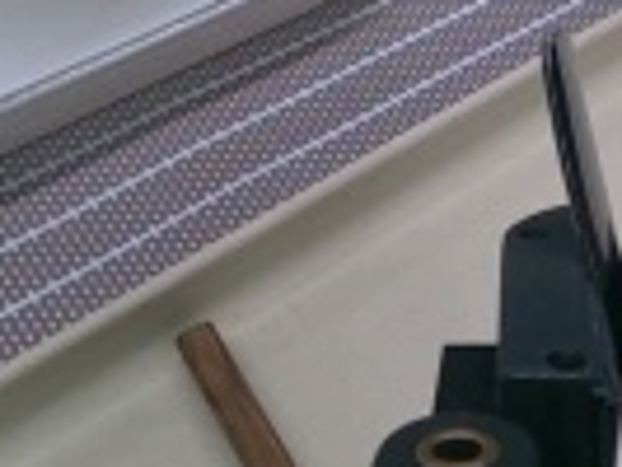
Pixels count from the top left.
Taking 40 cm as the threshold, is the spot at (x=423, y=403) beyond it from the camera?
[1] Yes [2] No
[2] No
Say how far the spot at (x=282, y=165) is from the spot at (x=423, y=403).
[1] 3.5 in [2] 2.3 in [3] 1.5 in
[2] 2.3 in
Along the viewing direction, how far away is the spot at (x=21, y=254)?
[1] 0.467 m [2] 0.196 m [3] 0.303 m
[2] 0.196 m
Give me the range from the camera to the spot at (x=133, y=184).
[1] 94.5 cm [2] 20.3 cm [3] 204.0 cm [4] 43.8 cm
[2] 20.3 cm
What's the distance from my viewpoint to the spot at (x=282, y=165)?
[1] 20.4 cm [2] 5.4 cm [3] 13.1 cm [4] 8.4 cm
[1] 20.4 cm
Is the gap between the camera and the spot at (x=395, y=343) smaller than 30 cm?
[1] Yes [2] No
[1] Yes
